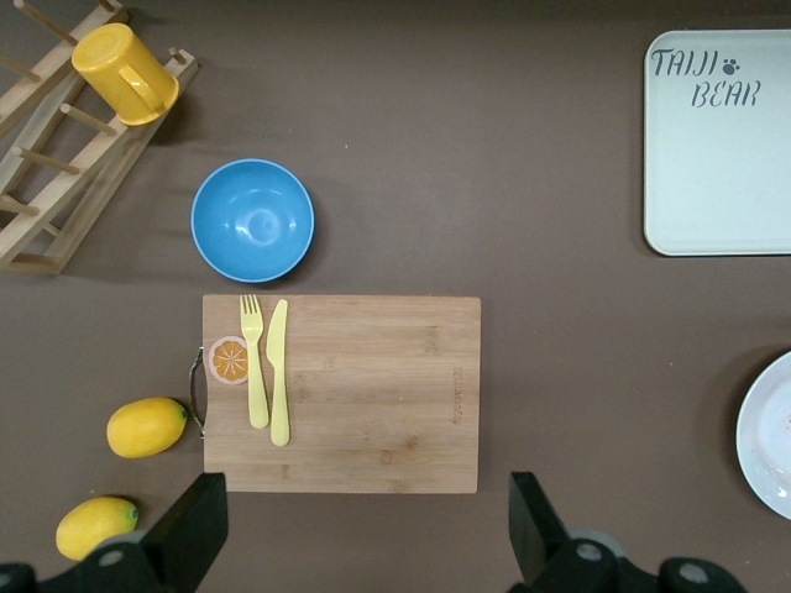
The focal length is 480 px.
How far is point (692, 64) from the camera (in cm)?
57.6
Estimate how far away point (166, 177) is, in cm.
57.1
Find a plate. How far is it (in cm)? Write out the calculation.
Pixel: (253, 221)
Edges: (253, 159), (253, 282)
Span in the image = 282 - 159 = 123 px
Actual span ≈ 13.6 cm
Depth = focal length * actual span / span in the image = 480 * 13.6 / 123 = 53.1 cm
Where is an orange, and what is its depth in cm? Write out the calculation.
Pixel: (229, 351)
Edges: (228, 336), (228, 383)
Span in the image = 383 - 336 = 47 px
Actual span ≈ 5.6 cm
Depth = focal length * actual span / span in the image = 480 * 5.6 / 47 = 57.2 cm
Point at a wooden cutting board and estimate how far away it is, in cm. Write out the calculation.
Pixel: (383, 370)
Edges: (207, 392), (478, 396)
Span in the image = sqrt((478 - 207)^2 + (396 - 392)^2) = 271 px
Actual span ≈ 32.1 cm
Depth = focal length * actual span / span in the image = 480 * 32.1 / 271 = 56.9 cm
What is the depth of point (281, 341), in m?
0.563
